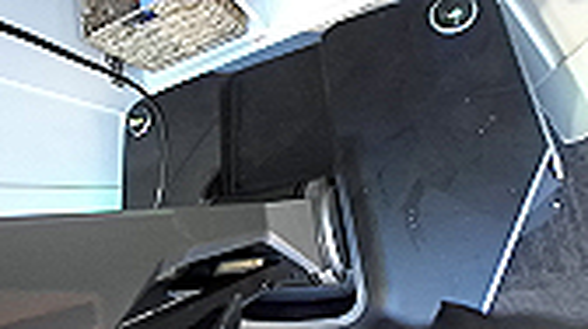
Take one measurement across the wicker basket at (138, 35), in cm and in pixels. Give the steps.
Real size ~ 32.2 cm
Endpoints: (85, 35), (236, 35)
Size in pixels = 236 - 85 = 151 px
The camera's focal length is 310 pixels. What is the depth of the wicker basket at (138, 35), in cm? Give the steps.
Distance from the camera = focal length * real size / size in pixels = 310 * 32.2 / 151 = 66.1 cm
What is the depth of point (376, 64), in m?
0.429
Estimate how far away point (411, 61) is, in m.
0.410
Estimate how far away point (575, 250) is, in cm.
52.3
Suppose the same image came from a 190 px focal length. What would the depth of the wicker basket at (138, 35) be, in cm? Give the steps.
Distance from the camera = focal length * real size / size in pixels = 190 * 32.2 / 151 = 40.5 cm
